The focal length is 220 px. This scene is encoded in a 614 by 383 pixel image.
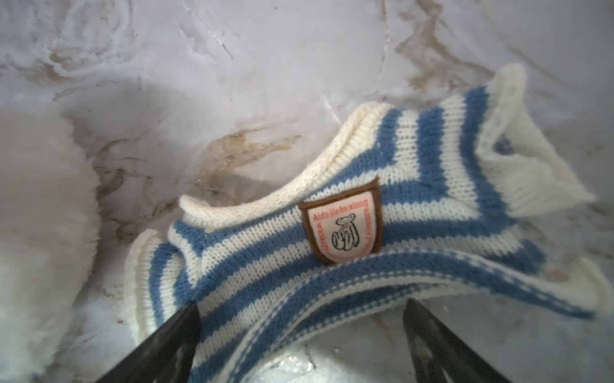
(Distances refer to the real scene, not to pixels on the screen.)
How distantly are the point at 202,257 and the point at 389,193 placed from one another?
87 millimetres

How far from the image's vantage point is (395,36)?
4.46 inches

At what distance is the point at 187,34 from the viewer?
0.139 m

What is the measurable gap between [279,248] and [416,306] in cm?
6.0

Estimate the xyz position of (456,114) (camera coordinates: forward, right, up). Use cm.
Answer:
(8.1, 5.8, 2.6)

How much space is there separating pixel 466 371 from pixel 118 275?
174mm

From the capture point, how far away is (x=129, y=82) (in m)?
0.145

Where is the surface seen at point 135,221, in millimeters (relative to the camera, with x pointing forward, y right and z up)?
(133, -103, -19)

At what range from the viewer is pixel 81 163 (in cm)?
11.1

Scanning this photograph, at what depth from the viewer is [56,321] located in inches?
2.77

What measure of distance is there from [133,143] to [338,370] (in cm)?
17.1

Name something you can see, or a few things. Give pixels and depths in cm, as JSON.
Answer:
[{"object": "blue-and-white striped shirt", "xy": [365, 232], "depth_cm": 9.2}]

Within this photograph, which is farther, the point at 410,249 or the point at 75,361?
the point at 75,361

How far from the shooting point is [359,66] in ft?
0.379

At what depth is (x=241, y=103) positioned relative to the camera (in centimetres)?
12.7

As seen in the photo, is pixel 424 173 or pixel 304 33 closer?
pixel 424 173

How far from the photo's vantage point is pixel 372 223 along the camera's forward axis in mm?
91

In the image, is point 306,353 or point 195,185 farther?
point 195,185
